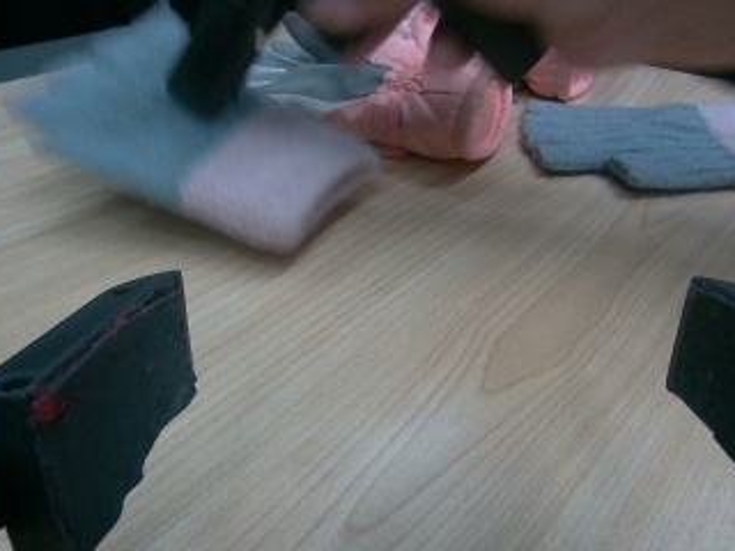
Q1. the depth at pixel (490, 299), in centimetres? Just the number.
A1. 19.0

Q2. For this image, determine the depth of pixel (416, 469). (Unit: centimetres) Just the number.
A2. 13.8

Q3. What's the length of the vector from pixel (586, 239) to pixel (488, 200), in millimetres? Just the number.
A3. 52

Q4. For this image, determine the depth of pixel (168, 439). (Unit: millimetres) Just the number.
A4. 148

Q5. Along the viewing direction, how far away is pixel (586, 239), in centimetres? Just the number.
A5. 21.8

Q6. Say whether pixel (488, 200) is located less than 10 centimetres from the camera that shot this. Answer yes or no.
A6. No

